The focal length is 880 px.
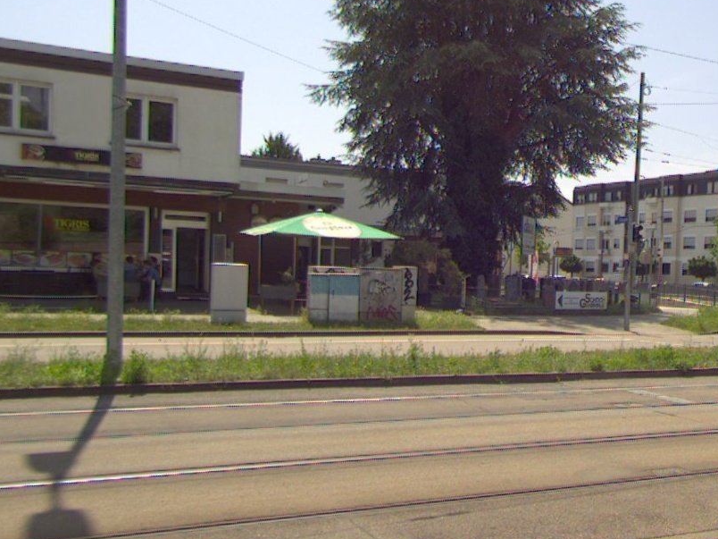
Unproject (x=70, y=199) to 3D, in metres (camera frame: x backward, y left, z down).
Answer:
(-28.88, 8.44, -1.98)

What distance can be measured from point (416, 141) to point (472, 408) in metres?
29.0

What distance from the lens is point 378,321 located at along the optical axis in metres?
22.8

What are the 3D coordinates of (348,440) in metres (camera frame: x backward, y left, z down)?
(-7.58, 0.06, 1.39)

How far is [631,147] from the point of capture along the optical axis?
43822 millimetres

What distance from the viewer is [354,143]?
4257cm

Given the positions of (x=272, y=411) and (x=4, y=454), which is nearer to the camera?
(x=4, y=454)

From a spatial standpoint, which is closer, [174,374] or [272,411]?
[272,411]

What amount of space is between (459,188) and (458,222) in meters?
3.22

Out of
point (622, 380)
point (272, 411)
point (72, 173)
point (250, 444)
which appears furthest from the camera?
point (72, 173)

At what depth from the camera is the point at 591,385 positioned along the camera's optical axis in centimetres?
1108

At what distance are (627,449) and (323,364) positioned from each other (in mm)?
4955

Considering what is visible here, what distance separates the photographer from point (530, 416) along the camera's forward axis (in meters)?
8.76

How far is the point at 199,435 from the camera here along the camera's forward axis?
25.3 feet

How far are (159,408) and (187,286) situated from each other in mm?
20898

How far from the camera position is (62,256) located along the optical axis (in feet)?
94.5

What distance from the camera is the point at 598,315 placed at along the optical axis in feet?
91.4

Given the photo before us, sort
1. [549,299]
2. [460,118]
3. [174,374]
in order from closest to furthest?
[174,374], [549,299], [460,118]

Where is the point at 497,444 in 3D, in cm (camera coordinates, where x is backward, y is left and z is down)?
(-752, -120, 146)

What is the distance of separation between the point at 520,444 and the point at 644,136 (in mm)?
32783

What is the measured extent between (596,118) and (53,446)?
30505 millimetres

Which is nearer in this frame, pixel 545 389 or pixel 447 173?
pixel 545 389

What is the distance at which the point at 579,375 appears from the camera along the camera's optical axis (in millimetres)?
12135
